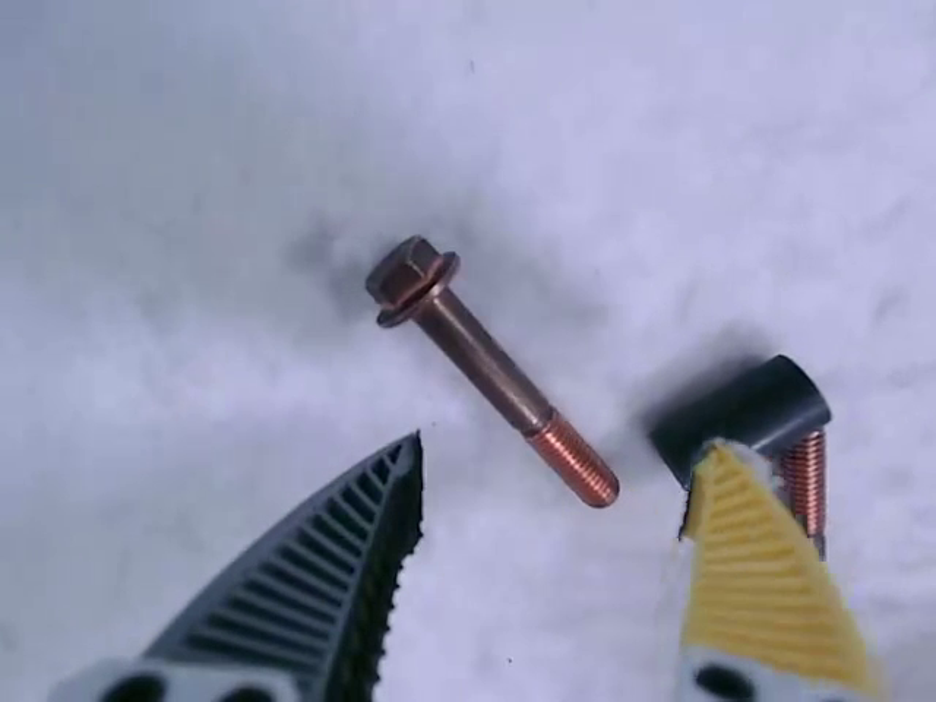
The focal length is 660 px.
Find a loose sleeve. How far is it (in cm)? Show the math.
Position in the image: (745, 411)
Edge pixels: (663, 460), (813, 382)
Size in the image = √((813 - 663)² + (460 - 382)²) = 169 px
True size ≈ 3.3 cm
Depth = focal length × true size / size in the image = 660 × 3.3 / 169 = 12.9 cm
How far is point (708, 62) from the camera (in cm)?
11.9
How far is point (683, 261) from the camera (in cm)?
13.3
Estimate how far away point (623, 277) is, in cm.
13.3
